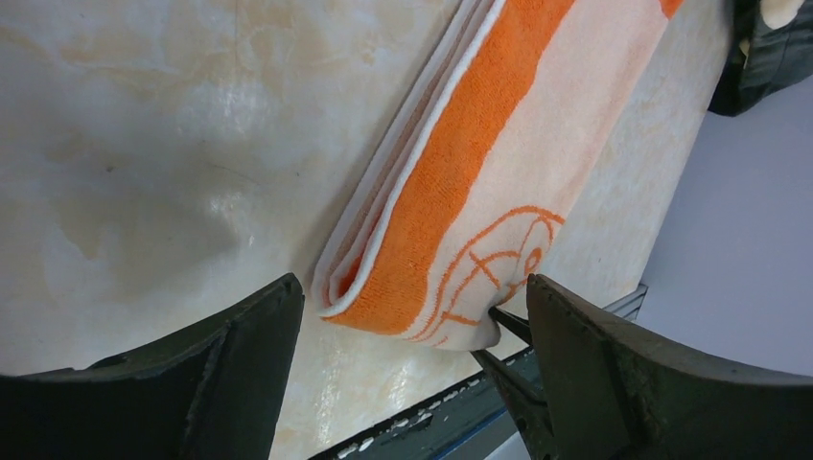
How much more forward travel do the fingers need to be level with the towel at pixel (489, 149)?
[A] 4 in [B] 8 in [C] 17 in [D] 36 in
[A]
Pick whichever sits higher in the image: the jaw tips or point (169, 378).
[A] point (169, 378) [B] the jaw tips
[B]
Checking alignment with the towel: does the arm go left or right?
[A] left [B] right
[B]
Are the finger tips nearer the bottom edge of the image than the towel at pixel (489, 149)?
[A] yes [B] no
[A]
